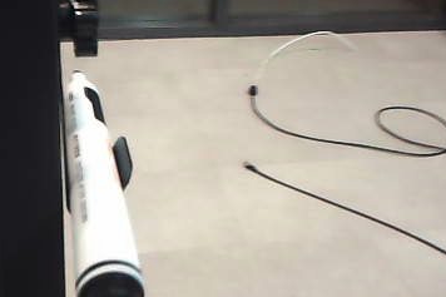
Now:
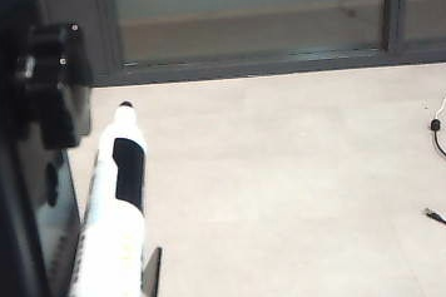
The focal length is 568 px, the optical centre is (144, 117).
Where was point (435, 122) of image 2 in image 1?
[253, 87]
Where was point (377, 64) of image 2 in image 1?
[206, 35]
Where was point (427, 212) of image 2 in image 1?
[246, 164]
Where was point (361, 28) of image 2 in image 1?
[192, 0]
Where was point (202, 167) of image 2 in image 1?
hidden
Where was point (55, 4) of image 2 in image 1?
out of view
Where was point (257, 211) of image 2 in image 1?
hidden
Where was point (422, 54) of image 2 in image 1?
[243, 27]
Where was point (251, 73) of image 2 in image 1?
hidden
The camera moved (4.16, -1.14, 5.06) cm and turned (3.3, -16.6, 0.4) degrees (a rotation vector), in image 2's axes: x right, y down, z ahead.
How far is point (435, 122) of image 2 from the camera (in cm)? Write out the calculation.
In image 1: (253, 87)
Lens distortion: small
Corrected for the turn = (253, 87) rotated by (-3.3, 16.6, -0.4) degrees = (439, 117)
Disparity in y = 117 - 122 = -5 px, too small to triangulate
Depth ≈ 175.4 cm
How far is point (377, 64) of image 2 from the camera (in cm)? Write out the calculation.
In image 1: (206, 35)
Lens distortion: small
Corrected for the turn = (206, 35) rotated by (-3.3, 16.6, -0.4) degrees = (382, 62)
Disparity in x = 382 - 377 = 5 px, too small to triangulate
Depth ≈ 216.6 cm
